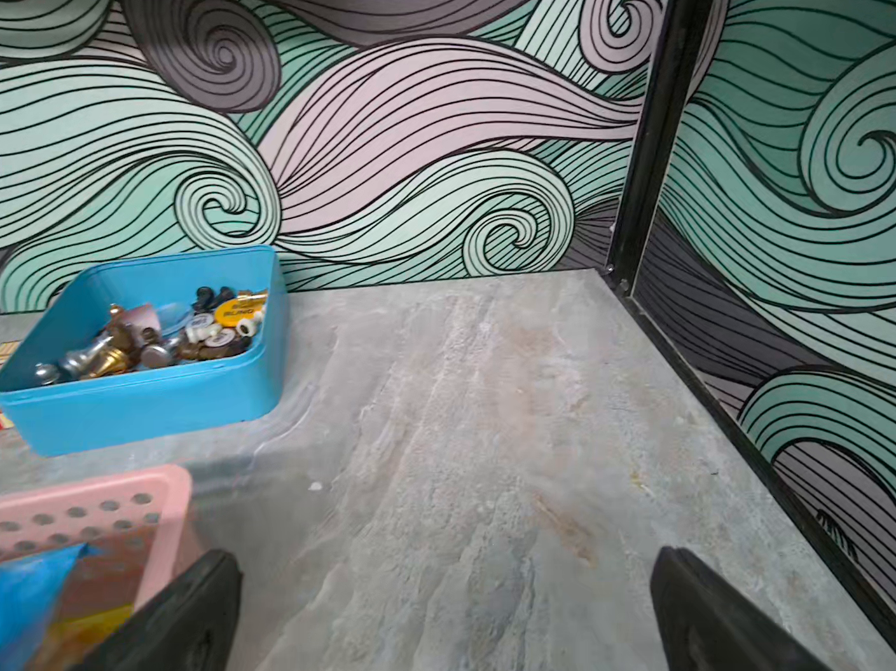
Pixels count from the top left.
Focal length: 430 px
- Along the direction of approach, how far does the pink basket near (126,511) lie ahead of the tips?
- 9.2 cm
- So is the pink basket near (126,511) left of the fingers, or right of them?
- Left
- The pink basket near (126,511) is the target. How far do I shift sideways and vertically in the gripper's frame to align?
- Left by 16.2 cm; down by 8.8 cm
